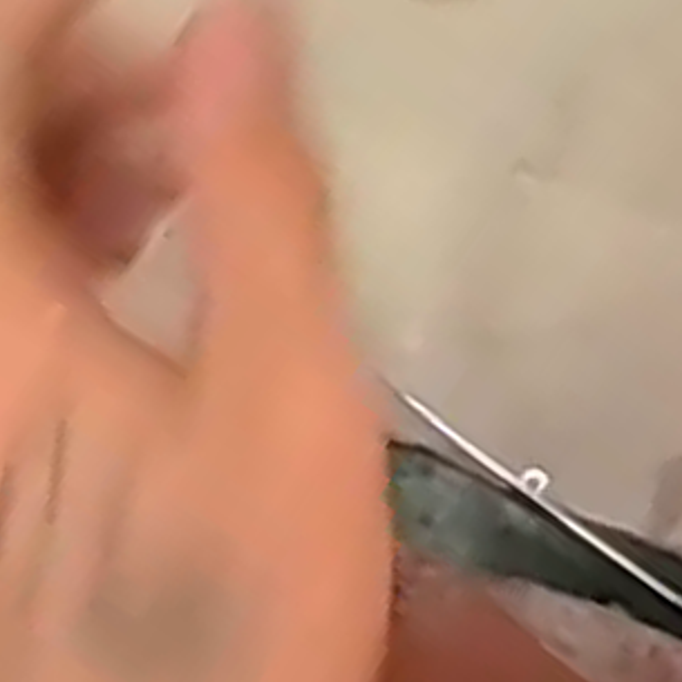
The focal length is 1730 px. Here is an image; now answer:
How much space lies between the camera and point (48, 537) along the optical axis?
0.701 ft

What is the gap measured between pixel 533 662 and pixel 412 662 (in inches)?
1.05

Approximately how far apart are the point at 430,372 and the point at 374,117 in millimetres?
72

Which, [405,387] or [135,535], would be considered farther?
[405,387]

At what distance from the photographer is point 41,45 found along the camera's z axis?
239 mm

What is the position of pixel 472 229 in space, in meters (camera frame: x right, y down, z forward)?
(0.034, -0.029, 0.446)

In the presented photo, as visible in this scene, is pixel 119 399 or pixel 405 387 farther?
pixel 405 387

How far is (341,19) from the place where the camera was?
1.530ft

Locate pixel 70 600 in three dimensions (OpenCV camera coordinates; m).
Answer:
(-0.033, 0.031, 0.213)

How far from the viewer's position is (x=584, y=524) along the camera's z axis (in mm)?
428

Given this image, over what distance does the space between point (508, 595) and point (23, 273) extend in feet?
0.646

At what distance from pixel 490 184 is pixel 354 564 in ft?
0.731

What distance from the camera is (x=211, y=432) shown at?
0.229 m

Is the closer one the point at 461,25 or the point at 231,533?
the point at 231,533

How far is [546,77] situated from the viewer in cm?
45.3

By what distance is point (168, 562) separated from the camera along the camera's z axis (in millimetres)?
221

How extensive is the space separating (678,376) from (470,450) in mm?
57

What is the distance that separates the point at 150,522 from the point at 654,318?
0.246m

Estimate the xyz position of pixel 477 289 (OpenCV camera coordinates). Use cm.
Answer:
(3.5, -1.3, 44.2)

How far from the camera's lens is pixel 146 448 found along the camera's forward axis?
22.3cm

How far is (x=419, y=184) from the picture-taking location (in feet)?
1.477
